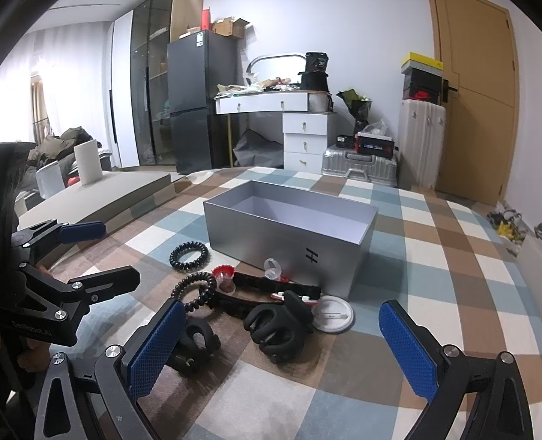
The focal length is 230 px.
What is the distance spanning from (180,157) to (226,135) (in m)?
0.535

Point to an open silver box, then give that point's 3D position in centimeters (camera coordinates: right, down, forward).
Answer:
(277, 236), at (0.6, 1.6, 22.1)

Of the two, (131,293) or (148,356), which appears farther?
(131,293)

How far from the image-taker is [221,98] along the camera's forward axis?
174.0cm

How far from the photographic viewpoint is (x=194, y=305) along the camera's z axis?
0.611 feet

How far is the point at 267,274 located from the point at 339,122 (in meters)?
1.931

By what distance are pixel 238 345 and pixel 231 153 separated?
2019mm

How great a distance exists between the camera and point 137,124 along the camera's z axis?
2312 millimetres

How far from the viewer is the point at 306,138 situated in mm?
1621

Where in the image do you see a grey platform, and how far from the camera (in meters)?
(100, 195), 0.386 meters

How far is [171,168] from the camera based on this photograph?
2366 mm

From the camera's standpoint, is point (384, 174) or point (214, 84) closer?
point (384, 174)

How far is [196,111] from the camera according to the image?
1.841 metres

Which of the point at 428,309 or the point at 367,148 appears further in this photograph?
the point at 367,148

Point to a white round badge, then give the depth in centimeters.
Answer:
[333,317], 18.6 centimeters

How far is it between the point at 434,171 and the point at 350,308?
1.536 metres

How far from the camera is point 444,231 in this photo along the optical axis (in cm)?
31.0

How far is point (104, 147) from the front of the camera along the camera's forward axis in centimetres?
257.8

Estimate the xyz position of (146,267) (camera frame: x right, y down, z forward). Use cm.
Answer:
(-15.7, 5.7, 25.5)

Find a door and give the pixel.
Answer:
(472, 98)

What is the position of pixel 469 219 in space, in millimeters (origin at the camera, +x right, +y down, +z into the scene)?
(410, -8, 349)
